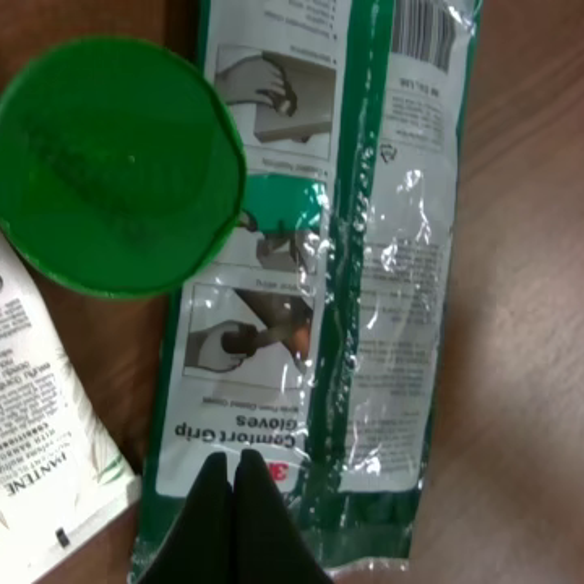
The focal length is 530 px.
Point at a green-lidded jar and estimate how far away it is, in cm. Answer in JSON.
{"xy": [115, 167], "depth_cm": 13.4}
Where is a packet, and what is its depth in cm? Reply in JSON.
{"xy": [299, 365], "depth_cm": 22.2}
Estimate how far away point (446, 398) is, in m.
0.271
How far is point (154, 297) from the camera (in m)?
0.223
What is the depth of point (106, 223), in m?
0.134
